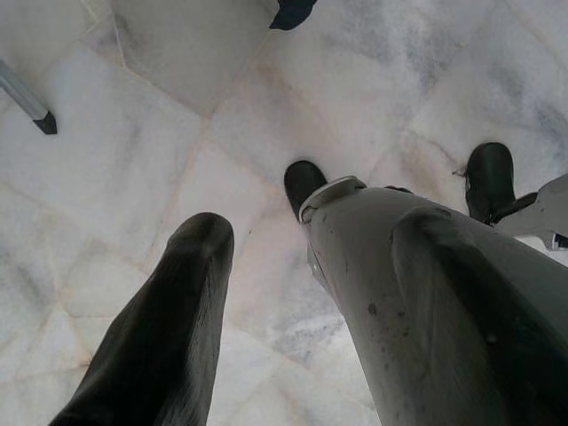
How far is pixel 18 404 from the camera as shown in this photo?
69.7cm

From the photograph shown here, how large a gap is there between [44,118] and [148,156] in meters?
0.17

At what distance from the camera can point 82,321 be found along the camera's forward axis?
0.66 metres

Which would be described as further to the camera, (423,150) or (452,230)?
(423,150)

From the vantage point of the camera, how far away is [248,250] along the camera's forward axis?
0.62 metres

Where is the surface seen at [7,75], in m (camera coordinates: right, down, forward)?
(-0.408, -0.207, 0.513)

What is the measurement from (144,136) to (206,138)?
106 mm

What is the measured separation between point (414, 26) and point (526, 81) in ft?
0.65

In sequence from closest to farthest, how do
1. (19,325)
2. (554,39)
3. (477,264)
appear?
(477,264), (554,39), (19,325)

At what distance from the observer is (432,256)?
80 millimetres

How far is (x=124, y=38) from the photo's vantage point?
57.5 cm

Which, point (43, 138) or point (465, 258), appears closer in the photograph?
point (465, 258)

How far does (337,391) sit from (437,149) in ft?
1.51

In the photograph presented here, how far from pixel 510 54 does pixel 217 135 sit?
0.48 metres

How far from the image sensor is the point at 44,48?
58.1 cm

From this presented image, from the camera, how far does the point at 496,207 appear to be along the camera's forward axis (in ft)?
1.79

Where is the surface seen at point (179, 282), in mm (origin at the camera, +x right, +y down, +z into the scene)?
(-20, 12, 67)

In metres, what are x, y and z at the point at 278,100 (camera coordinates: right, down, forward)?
(-0.017, -0.191, 0.584)

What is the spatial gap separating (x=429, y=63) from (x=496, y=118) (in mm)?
141

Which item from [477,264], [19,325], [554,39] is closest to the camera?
[477,264]

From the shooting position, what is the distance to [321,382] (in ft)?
2.15

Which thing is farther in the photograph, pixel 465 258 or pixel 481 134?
pixel 481 134

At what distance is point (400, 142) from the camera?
590 mm
